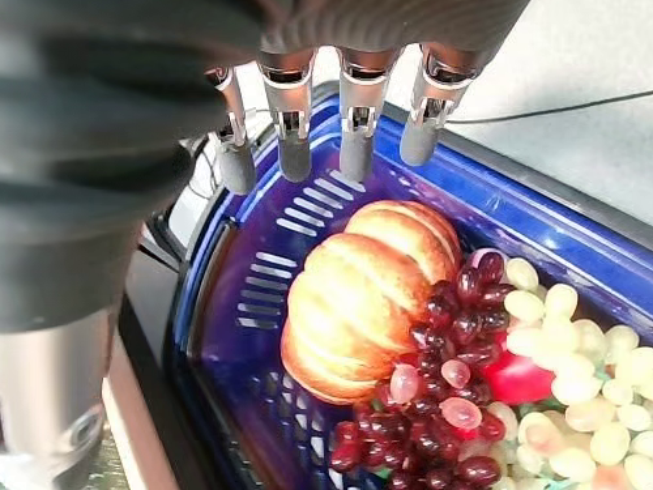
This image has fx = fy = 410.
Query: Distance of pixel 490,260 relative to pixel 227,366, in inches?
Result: 10.6 inches
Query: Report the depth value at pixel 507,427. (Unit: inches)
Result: 12.6 inches
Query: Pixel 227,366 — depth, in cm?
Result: 41.2 centimetres
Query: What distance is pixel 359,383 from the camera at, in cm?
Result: 37.4 centimetres
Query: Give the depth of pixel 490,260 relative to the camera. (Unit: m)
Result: 0.341 metres
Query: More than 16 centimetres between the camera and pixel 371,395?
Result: yes
